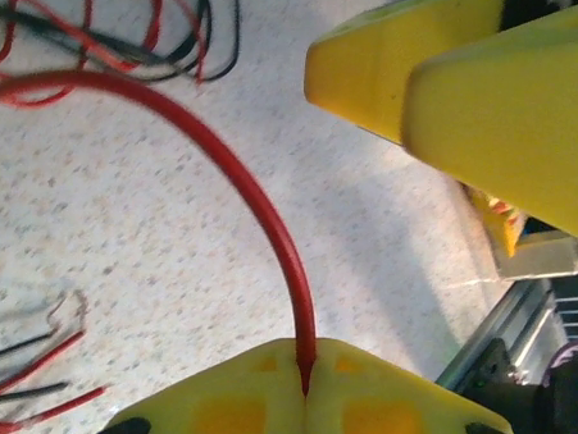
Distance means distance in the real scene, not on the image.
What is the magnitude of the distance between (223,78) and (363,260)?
0.17 m

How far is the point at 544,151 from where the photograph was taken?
0.224ft

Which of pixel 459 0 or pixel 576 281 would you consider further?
pixel 576 281

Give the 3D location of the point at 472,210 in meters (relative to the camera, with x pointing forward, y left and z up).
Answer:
(0.552, -0.204, 0.007)

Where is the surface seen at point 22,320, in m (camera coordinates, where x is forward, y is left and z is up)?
(0.210, 0.110, -0.043)

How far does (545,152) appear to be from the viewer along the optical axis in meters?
0.07

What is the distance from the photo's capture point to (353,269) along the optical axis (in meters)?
0.38

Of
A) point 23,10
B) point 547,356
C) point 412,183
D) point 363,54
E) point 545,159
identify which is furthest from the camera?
point 547,356

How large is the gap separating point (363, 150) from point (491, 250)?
246mm

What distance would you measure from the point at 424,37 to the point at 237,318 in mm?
205

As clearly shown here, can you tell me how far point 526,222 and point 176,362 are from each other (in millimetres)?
442

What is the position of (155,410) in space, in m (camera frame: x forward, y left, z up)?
(0.067, 0.017, -0.025)

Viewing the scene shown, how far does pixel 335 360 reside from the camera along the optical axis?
8.2 cm

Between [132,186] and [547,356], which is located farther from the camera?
[547,356]

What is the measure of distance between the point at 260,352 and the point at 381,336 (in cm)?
31.9

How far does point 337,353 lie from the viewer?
8.4 centimetres

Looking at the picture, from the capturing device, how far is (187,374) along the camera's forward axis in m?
0.26

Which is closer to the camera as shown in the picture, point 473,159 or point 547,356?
point 473,159

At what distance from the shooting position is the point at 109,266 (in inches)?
9.47

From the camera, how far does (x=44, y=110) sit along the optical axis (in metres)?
0.23

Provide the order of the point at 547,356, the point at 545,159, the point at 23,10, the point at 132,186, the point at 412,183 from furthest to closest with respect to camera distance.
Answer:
the point at 547,356 > the point at 412,183 > the point at 132,186 > the point at 23,10 > the point at 545,159

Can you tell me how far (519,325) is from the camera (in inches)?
23.28

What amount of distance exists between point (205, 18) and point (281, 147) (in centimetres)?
9.8
